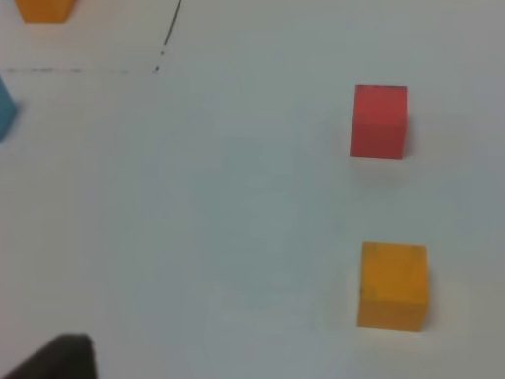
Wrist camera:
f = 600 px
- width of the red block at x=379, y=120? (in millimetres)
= 40
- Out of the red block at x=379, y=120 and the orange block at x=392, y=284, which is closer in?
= orange block
